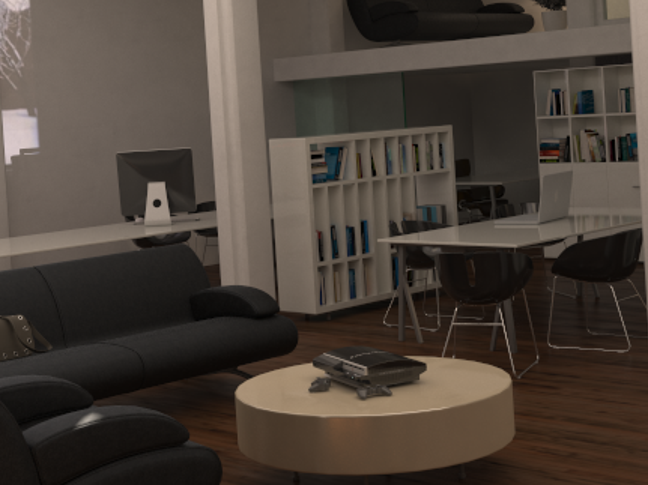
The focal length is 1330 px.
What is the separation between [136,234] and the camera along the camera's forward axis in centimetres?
1443

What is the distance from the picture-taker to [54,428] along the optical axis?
6296 mm

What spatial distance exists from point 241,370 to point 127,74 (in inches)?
308

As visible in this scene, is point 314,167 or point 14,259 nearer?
point 314,167

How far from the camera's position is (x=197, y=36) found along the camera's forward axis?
19.2 metres

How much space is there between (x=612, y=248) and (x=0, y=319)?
5.10 metres

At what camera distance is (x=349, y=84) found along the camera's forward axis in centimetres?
1975

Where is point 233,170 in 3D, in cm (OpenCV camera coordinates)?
(-88, -71, 1301)

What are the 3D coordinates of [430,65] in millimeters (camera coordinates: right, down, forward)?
(1456, -2423, 18125)

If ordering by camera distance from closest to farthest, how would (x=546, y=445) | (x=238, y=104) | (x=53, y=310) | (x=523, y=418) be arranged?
(x=546, y=445), (x=523, y=418), (x=53, y=310), (x=238, y=104)

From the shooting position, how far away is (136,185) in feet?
50.8

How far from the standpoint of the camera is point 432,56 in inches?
712

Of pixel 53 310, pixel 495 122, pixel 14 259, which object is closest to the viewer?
pixel 53 310

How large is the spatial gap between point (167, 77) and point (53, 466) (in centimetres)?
1304

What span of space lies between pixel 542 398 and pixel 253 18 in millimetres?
5135

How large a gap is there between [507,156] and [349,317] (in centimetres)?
1010

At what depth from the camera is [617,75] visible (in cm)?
1700

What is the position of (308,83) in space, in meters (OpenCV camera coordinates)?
(-0.23, -2.45, 20.34)

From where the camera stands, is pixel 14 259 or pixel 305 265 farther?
pixel 14 259

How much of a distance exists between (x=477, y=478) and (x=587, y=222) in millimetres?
5365

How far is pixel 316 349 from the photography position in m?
12.3

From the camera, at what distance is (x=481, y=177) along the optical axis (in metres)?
20.7

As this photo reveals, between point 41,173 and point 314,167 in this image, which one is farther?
point 41,173
